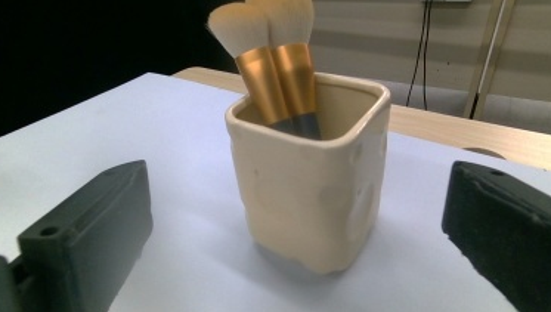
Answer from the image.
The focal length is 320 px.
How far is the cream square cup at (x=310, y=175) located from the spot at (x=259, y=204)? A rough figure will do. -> It's about 54 millimetres.
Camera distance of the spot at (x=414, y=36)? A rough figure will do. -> I'd say 1264 millimetres.
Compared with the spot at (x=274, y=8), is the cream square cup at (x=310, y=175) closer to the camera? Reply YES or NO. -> YES.
